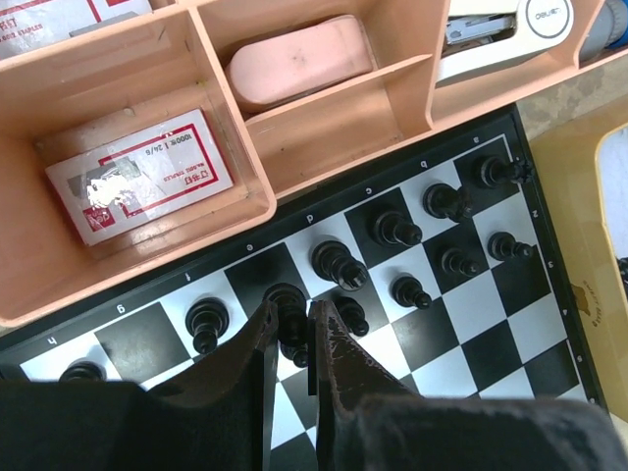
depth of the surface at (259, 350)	95 mm
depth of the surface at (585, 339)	247 mm
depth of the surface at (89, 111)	174 mm
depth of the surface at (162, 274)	191 mm
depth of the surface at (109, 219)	182 mm
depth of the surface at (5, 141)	158 mm
